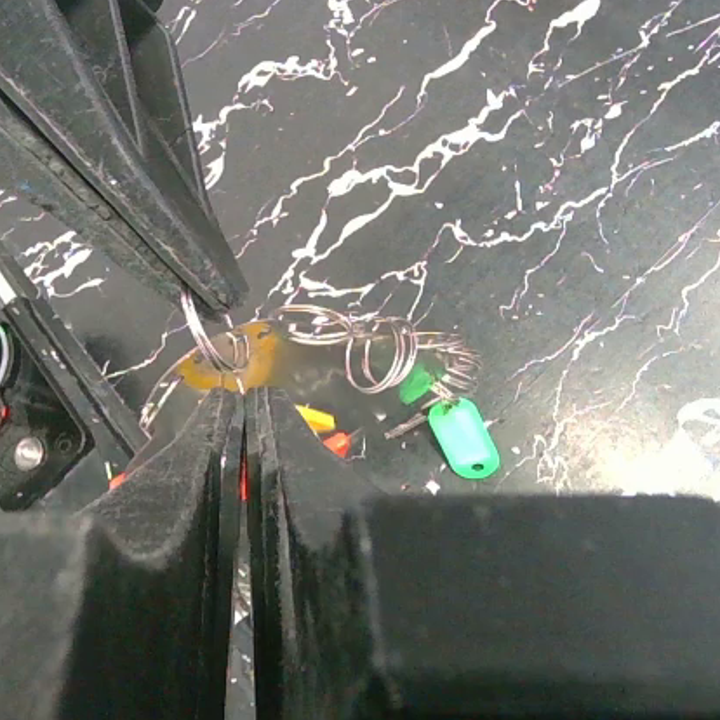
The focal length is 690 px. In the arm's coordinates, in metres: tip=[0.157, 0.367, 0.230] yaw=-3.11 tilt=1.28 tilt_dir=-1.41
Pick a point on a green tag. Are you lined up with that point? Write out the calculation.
Green tag: at (461, 437)
Where the gripper would land if lowered straight down: (405, 493)
Offset right in the picture ≈ 0.031 m
Offset up in the picture ≈ 0.023 m
Picture right, in the arm's axes = (cos(yaw), sin(yaw)) = (cos(-3.11), sin(-3.11)) = (-1.000, -0.032)
Picture up, in the arm's axes = (-sin(yaw), cos(yaw)) = (0.032, -1.000)
Move = offset right · picture right + offset up · picture up = 0.031 · (-1.000, -0.032) + 0.023 · (0.032, -1.000) = (-0.030, -0.024) m
Goal = tip + move = (0.157, 0.367) + (-0.030, -0.024) = (0.127, 0.343) m
Length of the move = √((-0.030)² + (-0.024)²) = 0.038 m
Lined up (within 0.02 m)? 0.038 ≥ 0.02, so no
